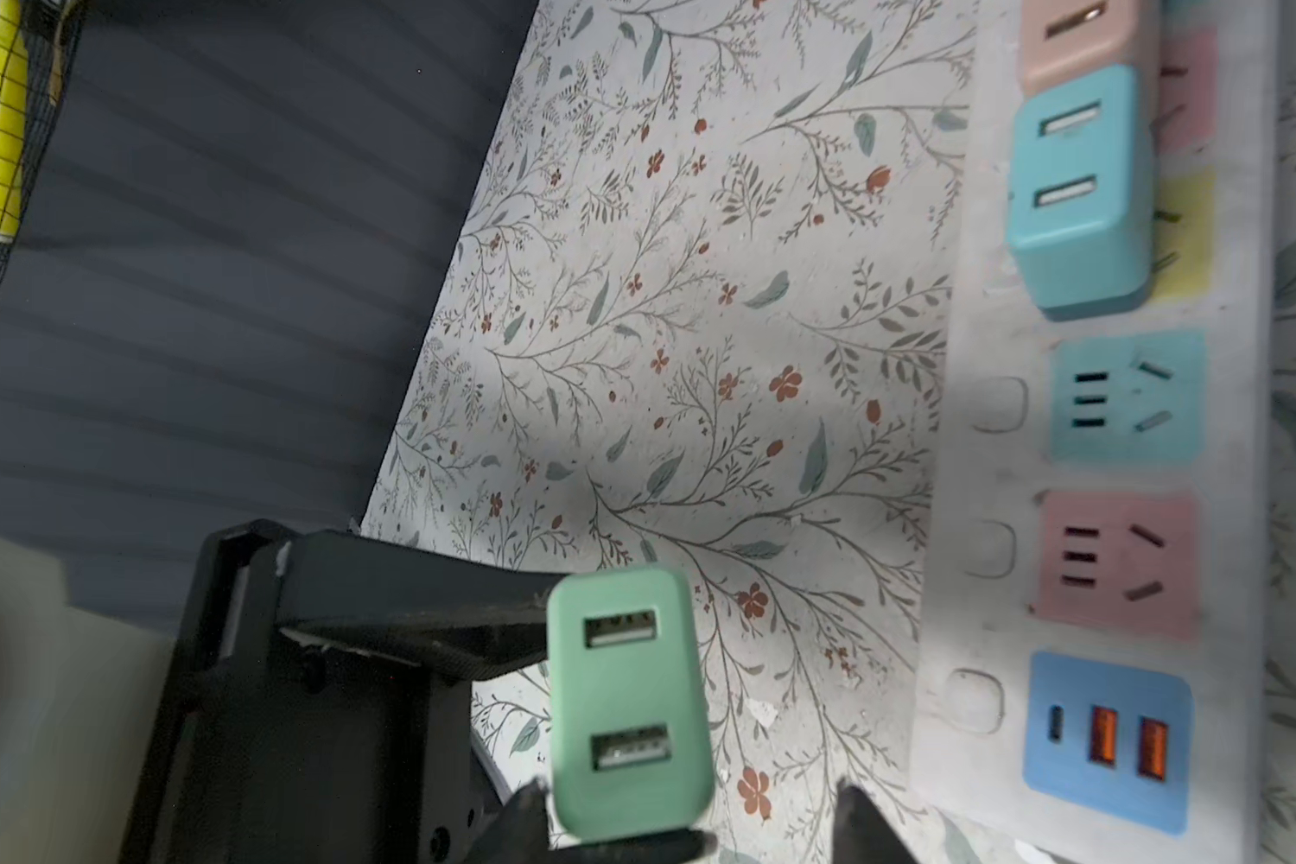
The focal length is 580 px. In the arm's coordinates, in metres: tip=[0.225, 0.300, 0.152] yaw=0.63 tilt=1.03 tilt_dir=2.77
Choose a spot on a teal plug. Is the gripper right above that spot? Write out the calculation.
Teal plug: pixel (630, 711)
Going straight down, the gripper lands at: (682, 816)
Error right in the picture ~ -0.001 m
Error up in the picture ~ 0.016 m
Picture right, in the arm's axes = (cos(yaw), sin(yaw)) = (cos(0.63), sin(0.63)) = (0.808, 0.589)
Picture up, in the arm's axes = (-sin(yaw), cos(yaw)) = (-0.589, 0.808)
Move = error right * picture right + error up * picture up = -0.001 * (0.808, 0.589) + 0.016 * (-0.589, 0.808) = (-0.010, 0.012) m
Target = tip + move = (0.225, 0.300) + (-0.010, 0.012) = (0.215, 0.312) m
Distance to move = sqrt((-0.010)**2 + 0.012**2) = 0.016 m
Lined up (within 0.02 m)? 0.016 < 0.02, so yes
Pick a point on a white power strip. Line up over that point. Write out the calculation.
White power strip: pixel (1085, 740)
Going straight down, the gripper lands at: (682, 816)
Error right in the picture ~ 0.041 m
Error up in the picture ~ 0.007 m
Picture right, in the arm's axes = (cos(yaw), sin(yaw)) = (cos(0.63), sin(0.63)) = (0.808, 0.589)
Picture up, in the arm's axes = (-sin(yaw), cos(yaw)) = (-0.589, 0.808)
Move = error right * picture right + error up * picture up = 0.041 * (0.808, 0.589) + 0.007 * (-0.589, 0.808) = (0.029, 0.030) m
Target = tip + move = (0.225, 0.300) + (0.029, 0.030) = (0.254, 0.330) m
Distance to move = sqrt(0.029**2 + 0.030**2) = 0.042 m
Lined up before the move (within 0.02 m)? 0.042 >= 0.02, so no
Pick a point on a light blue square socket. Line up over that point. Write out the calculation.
Light blue square socket: pixel (1126, 402)
Going straight down, the gripper lands at: (682, 816)
Error right in the picture ~ 0.066 m
Error up in the picture ~ 0.088 m
Picture right, in the arm's axes = (cos(yaw), sin(yaw)) = (cos(0.63), sin(0.63)) = (0.808, 0.589)
Picture up, in the arm's axes = (-sin(yaw), cos(yaw)) = (-0.589, 0.808)
Move = error right * picture right + error up * picture up = 0.066 * (0.808, 0.589) + 0.088 * (-0.589, 0.808) = (0.001, 0.110) m
Target = tip + move = (0.225, 0.300) + (0.001, 0.110) = (0.226, 0.410) m
Distance to move = sqrt(0.001**2 + 0.110**2) = 0.110 m
Lined up before the move (within 0.02 m)? 0.110 >= 0.02, so no
